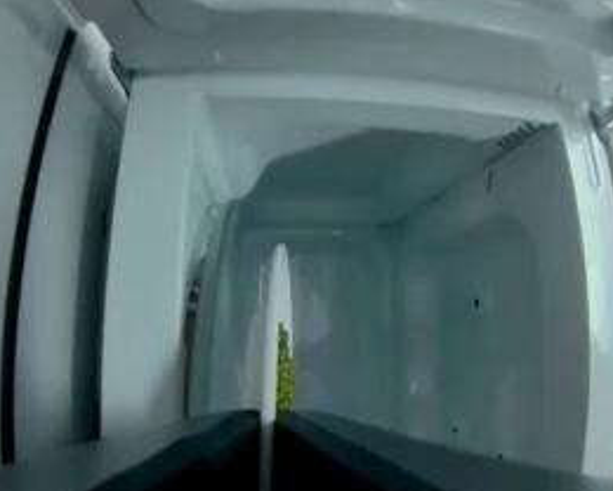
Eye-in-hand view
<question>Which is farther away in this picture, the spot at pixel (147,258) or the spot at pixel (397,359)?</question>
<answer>The spot at pixel (397,359)</answer>
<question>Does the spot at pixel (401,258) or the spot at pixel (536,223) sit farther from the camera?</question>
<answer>The spot at pixel (401,258)</answer>
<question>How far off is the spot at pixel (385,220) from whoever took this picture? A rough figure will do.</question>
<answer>381 mm</answer>
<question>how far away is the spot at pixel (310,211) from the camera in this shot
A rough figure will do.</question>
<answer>373 mm</answer>
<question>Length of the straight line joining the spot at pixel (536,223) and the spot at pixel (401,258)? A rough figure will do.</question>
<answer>194 mm</answer>
